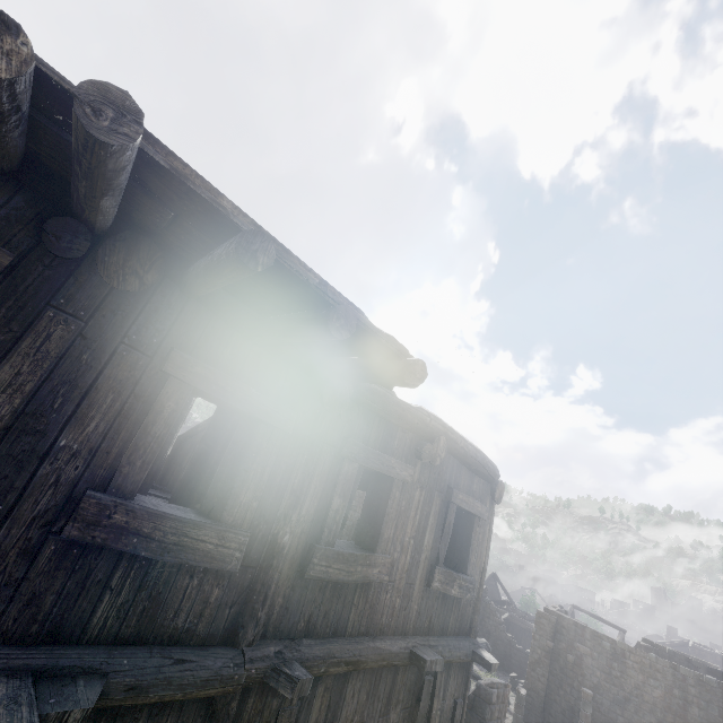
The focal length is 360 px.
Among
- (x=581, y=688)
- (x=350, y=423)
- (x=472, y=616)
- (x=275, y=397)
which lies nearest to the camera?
(x=275, y=397)

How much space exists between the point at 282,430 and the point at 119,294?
1797 millimetres

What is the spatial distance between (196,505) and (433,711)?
4308 millimetres

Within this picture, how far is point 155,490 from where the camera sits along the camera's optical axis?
32.7 ft

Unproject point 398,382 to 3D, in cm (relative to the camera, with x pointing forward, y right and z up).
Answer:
(289, 29, -17)

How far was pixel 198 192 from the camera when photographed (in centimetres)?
188

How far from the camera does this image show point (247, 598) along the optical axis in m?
3.22

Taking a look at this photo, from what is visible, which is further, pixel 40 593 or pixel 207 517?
pixel 207 517

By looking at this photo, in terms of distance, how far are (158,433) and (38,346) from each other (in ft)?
3.08

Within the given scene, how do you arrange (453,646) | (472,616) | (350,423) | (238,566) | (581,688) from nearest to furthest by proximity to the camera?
1. (238,566)
2. (350,423)
3. (453,646)
4. (472,616)
5. (581,688)

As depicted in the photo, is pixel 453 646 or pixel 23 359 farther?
pixel 453 646

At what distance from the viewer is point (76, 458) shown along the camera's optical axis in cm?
241

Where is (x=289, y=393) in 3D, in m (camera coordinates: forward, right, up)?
(3.70, -0.73, -0.33)

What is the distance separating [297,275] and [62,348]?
64.9 inches

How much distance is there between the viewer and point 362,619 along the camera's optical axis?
418cm

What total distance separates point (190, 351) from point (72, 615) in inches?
75.1

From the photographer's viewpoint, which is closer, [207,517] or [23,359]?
[23,359]

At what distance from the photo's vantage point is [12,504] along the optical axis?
7.15 ft

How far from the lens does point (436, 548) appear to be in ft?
17.4

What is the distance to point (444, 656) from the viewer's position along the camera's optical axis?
5125mm

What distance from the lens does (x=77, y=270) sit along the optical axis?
2.47 metres

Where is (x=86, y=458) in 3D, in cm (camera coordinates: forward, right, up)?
(245, -187, -66)

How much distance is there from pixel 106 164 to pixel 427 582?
224 inches
